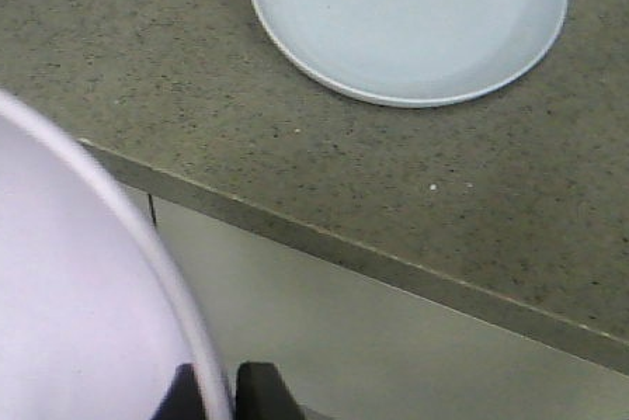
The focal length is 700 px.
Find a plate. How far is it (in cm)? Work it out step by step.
Pixel: (399, 16)
Endpoints: (259, 16), (563, 16)
Size in the image = 563 - 259 = 304 px
Physical size: about 20.1 cm
Distance = focal length * physical size / size in the image = 700 * 20.1 / 304 = 46.3 cm
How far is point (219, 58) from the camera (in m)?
0.496
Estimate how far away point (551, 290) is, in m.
0.415
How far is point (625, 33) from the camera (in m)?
0.495
